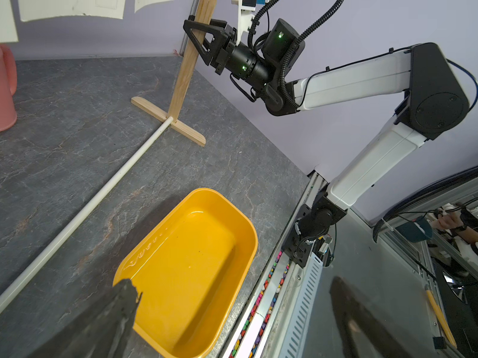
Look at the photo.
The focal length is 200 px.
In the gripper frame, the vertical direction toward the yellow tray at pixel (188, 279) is down.
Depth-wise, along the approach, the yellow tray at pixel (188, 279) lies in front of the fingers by 7 inches.
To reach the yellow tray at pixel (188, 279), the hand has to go left.
